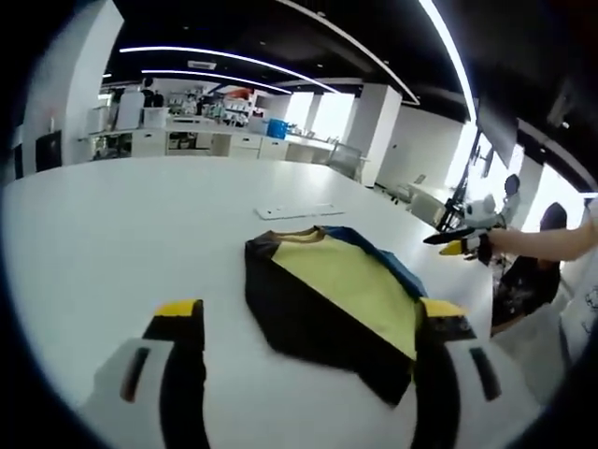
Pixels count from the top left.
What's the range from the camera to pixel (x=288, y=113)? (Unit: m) 6.119 metres
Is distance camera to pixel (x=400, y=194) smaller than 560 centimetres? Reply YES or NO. YES
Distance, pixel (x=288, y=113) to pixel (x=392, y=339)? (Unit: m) 7.077 metres
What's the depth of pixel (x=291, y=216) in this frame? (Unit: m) 0.502 metres
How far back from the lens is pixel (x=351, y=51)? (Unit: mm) 2631 millimetres
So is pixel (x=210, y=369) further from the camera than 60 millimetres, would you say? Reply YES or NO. YES
